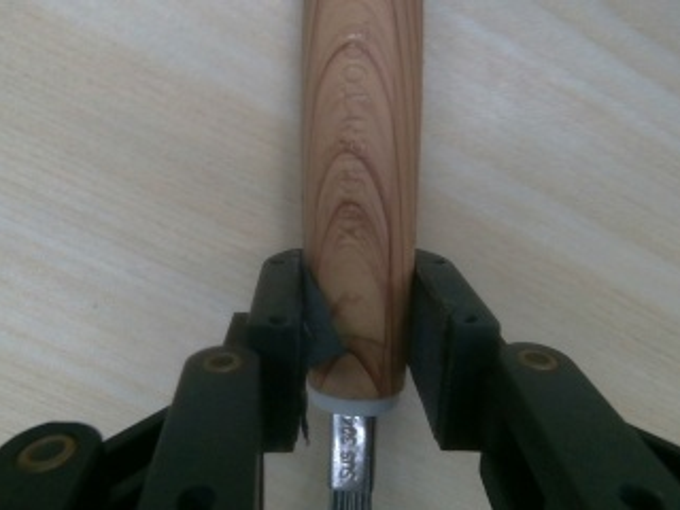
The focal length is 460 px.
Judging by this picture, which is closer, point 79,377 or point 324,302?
point 324,302

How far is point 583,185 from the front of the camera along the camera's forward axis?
0.131 meters

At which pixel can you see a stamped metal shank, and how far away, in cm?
(349, 464), 9.8 cm

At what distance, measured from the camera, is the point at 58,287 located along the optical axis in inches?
4.79

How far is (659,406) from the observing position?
148 millimetres

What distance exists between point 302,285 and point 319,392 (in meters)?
0.022

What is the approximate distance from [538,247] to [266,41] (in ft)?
0.304

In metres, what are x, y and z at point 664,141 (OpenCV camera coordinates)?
(0.088, -0.031, 0.130)

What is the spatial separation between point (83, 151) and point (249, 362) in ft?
0.263

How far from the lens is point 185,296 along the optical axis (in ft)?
0.412

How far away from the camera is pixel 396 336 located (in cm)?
9.4

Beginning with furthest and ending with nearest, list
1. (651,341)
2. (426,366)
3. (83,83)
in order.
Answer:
(651,341) → (83,83) → (426,366)

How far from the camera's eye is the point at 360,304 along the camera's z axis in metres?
0.090

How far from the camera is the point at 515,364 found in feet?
0.235

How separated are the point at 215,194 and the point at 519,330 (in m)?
0.096

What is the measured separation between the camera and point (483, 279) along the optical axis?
5.38 inches

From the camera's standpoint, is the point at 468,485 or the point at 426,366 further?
the point at 468,485

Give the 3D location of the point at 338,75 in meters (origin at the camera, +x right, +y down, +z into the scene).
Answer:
(0.000, -0.032, 0.082)
